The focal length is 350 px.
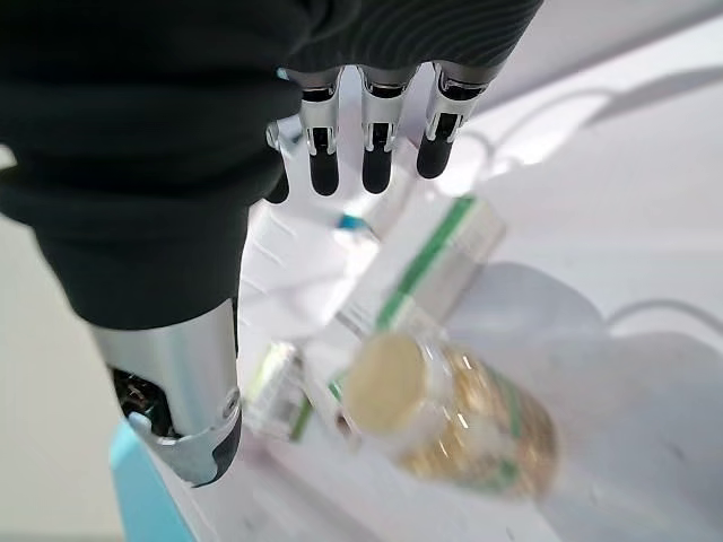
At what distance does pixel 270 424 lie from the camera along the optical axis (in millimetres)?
266

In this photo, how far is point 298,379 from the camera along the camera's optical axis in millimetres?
269

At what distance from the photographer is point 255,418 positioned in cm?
26.6

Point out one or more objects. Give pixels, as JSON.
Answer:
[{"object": "small clear bottle", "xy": [452, 412]}]

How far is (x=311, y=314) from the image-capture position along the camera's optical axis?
311 mm

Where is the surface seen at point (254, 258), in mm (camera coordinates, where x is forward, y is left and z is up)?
(305, 89, 14)

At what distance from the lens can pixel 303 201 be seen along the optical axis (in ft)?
1.092

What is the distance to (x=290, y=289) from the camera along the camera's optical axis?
31.7 cm

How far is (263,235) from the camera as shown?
1.016 feet

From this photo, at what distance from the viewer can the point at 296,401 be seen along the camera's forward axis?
26.9cm
